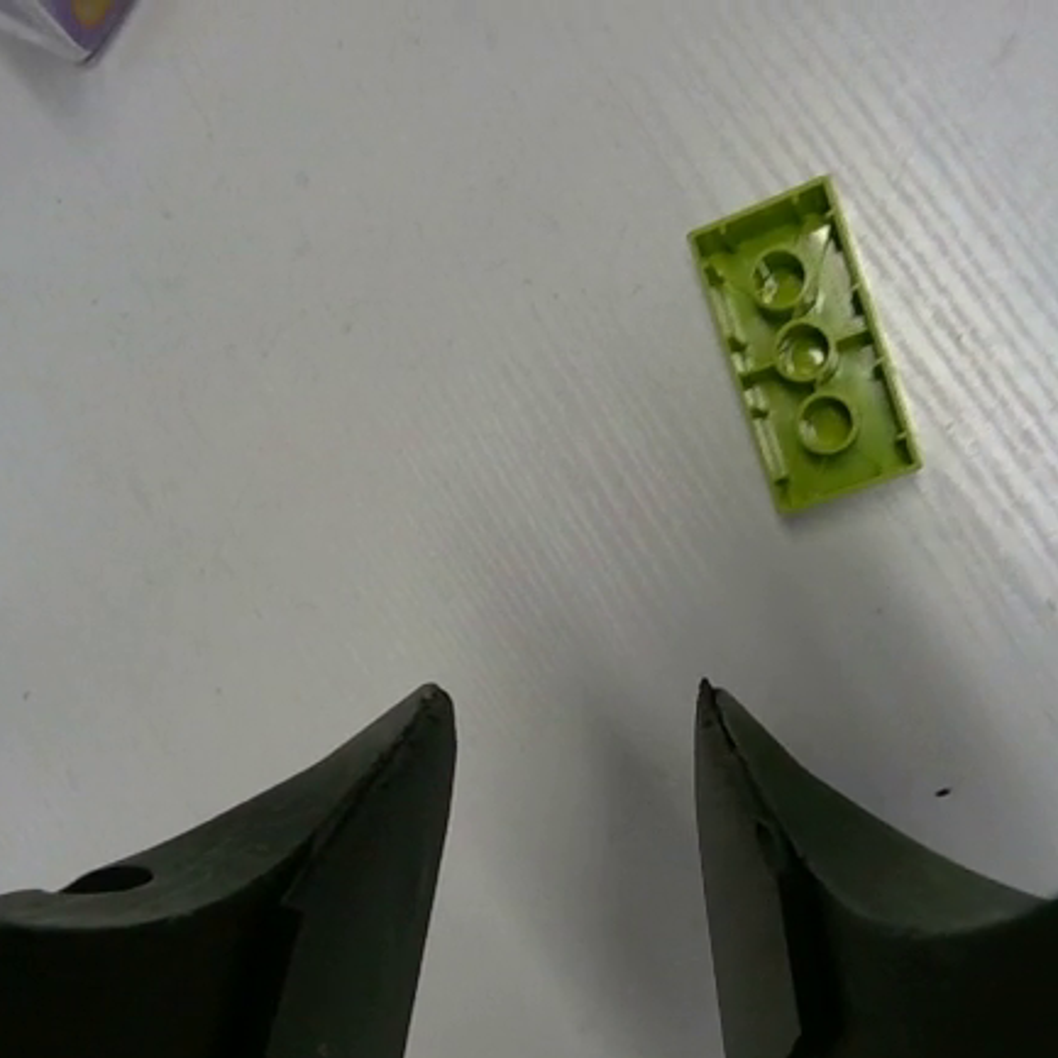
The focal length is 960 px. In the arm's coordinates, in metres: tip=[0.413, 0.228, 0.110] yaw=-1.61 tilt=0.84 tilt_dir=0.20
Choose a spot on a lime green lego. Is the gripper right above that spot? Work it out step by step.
Lime green lego: at (778, 262)
Going straight down, the gripper lands at: (683, 639)
Offset right in the image ≈ 0.024 m
Offset up in the image ≈ 0.085 m
Image right, in the arm's axes = (cos(yaw), sin(yaw)) = (cos(-1.61), sin(-1.61)) = (-0.039, -0.999)
Image up, in the arm's axes = (-sin(yaw), cos(yaw)) = (0.999, -0.039)
Move = offset right · image right + offset up · image up = 0.024 · (-0.039, -0.999) + 0.085 · (0.999, -0.039) = (0.084, -0.027) m
New position = tip + move = (0.413, 0.228) + (0.084, -0.027) = (0.497, 0.201) m
Distance to move = √(0.084² + (-0.027)²) = 0.088 m
Lined up (within 0.02 m)? 0.088 ≥ 0.02, so no
